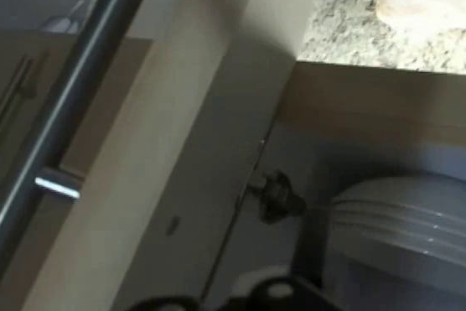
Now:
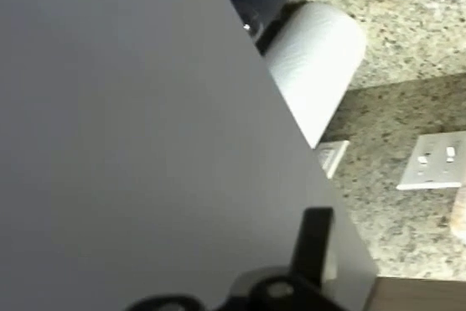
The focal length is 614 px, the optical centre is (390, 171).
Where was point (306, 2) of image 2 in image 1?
out of view
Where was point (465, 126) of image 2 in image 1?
out of view
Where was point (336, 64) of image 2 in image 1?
out of view
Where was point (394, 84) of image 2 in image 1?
out of view
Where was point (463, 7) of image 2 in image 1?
out of view
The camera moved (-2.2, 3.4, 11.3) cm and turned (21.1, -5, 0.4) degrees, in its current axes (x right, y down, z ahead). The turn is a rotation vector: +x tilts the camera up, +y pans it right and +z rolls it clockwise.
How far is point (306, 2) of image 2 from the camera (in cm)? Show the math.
Same point in image 1: out of view, so can't triangulate
Depth ≈ 110.0 cm
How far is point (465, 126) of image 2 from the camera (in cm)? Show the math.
Same point in image 1: out of view, so can't triangulate
Depth ≈ 99.9 cm
